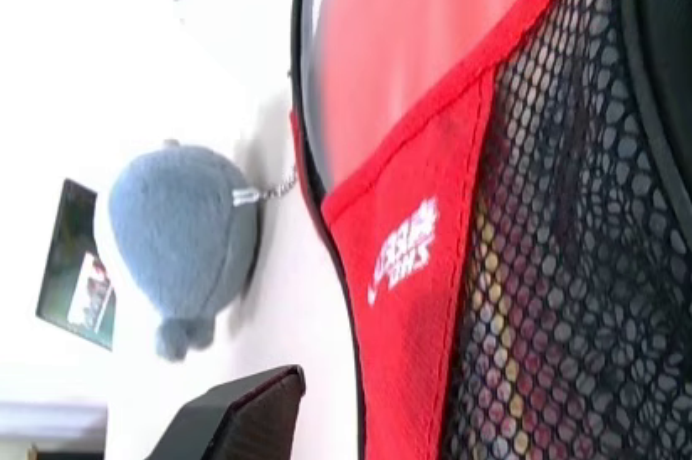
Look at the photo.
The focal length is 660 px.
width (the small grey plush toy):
6.9 centimetres
